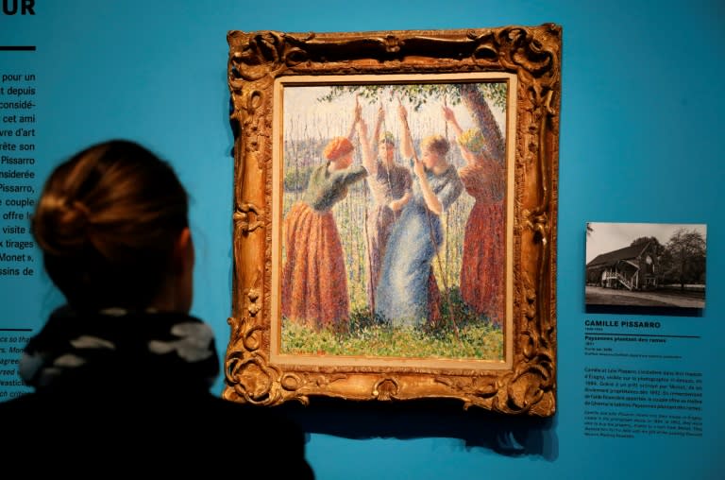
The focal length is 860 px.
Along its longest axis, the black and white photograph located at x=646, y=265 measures 23 centimeters.
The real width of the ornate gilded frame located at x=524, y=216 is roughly 64 centimeters.
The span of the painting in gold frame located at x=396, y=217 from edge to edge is 64 centimeters.
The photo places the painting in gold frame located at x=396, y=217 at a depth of 174 centimeters.
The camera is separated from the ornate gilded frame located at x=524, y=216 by 171 centimeters.
